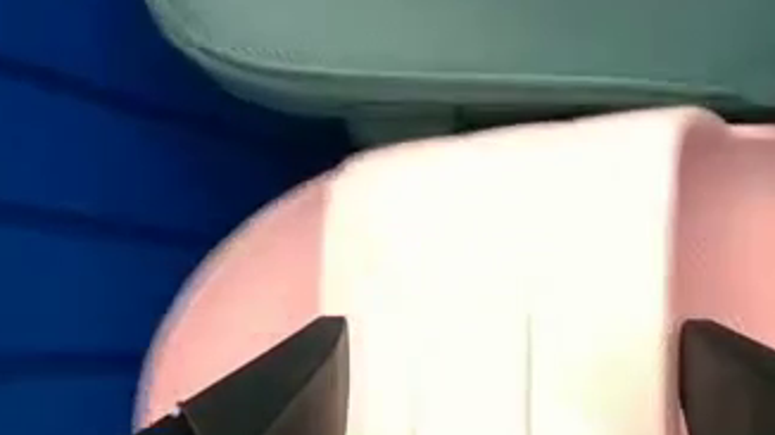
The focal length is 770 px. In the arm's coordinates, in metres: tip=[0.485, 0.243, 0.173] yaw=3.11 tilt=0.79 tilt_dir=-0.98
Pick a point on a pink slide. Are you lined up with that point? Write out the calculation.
Pink slide: pixel (633, 329)
Where the gripper would land if it went straight down: (553, 357)
Offset right in the image ≈ 0.013 m
Offset up in the image ≈ 0.003 m
Image right, in the arm's axes = (cos(yaw), sin(yaw)) = (cos(3.11), sin(3.11)) = (-1.000, 0.032)
Image up, in the arm's axes = (-sin(yaw), cos(yaw)) = (-0.032, -1.000)
Move = offset right × image right + offset up × image up = 0.013 × (-1.000, 0.032) + 0.003 × (-0.032, -1.000) = (-0.013, -0.003) m
Goal = tip + move = (0.485, 0.243) + (-0.013, -0.003) = (0.472, 0.240) m
Length of the move = √((-0.013)² + (-0.003)²) = 0.013 m
Lined up (within 0.02 m)? 0.013 < 0.02, so yes
